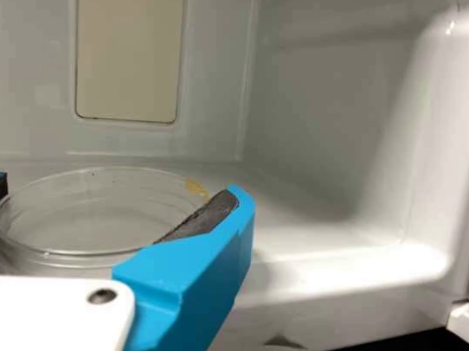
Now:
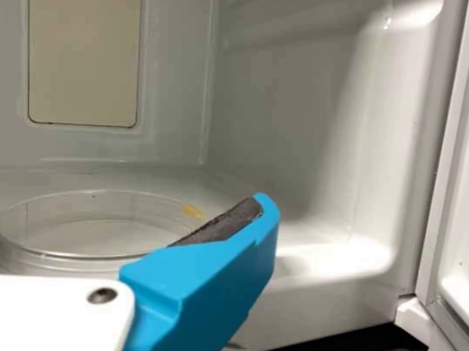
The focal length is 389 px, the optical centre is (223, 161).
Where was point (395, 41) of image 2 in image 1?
[458, 46]
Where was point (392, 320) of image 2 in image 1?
[444, 325]
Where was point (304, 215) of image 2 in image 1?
[351, 217]
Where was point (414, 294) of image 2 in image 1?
[468, 300]
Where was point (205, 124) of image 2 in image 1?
[242, 120]
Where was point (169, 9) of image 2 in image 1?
[211, 5]
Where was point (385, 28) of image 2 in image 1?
[448, 32]
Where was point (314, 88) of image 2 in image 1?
[365, 90]
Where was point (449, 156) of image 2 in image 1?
out of view
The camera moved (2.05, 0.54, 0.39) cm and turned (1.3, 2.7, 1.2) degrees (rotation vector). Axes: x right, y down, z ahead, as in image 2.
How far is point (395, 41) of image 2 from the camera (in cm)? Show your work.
Match in image 1: (458, 46)
Lens distortion: small
Corrected for the turn = (458, 46) rotated by (-1.3, -2.7, -1.2) degrees = (430, 54)
Disparity in x = 430 - 395 = 35 px
Pixels from centre = 430 - 223 = 207 px
Depth = (focal length * move right - pixels from centre * move ahead) / disparity = (389 * 2.05 - 207 * 0.39) / 35 = (797.45 - 80.73) / 35 = 716.72 / 35 = 20.5 cm
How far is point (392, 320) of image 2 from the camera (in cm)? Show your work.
Match in image 1: (444, 325)
Lens distortion: small
Corrected for the turn = (444, 325) rotated by (-1.3, -2.7, -1.2) degrees = (426, 327)
Disparity in x = 426 - 392 = 34 px
Pixels from centre = 426 - 223 = 203 px
Depth = (focal length * move right - pixels from centre * move ahead) / disparity = (389 * 2.05 - 203 * 0.39) / 34 = (797.45 - 79.17) / 34 = 718.28 / 34 = 21.1 cm
